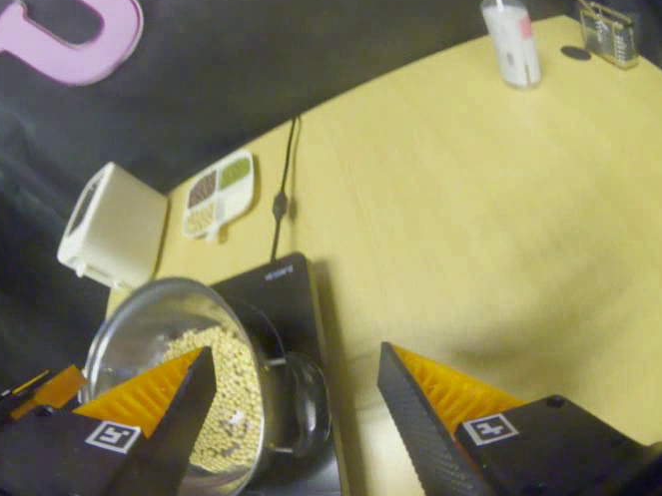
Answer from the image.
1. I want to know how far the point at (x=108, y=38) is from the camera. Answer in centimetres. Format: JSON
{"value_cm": 28.5}
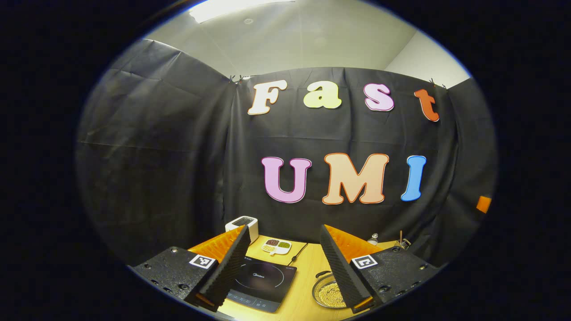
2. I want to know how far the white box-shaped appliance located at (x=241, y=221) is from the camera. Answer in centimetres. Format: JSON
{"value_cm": 70.9}
